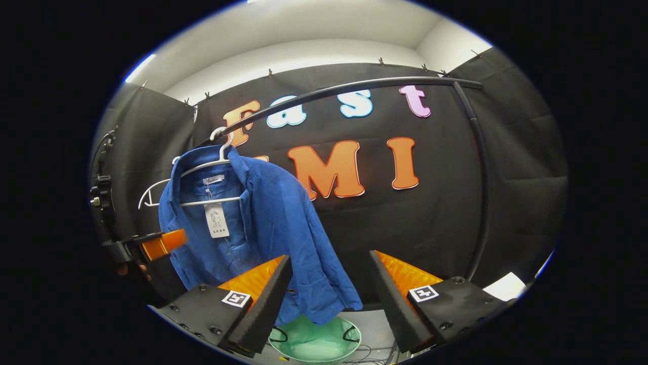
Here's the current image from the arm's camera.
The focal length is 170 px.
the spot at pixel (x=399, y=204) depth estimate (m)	0.823
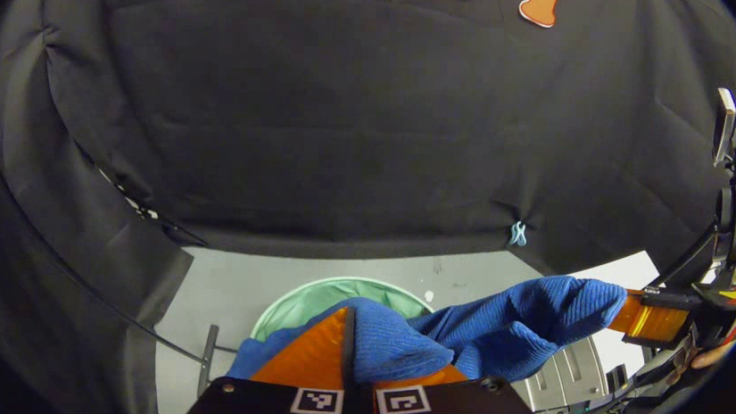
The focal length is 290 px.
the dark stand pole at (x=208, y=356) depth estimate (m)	0.644
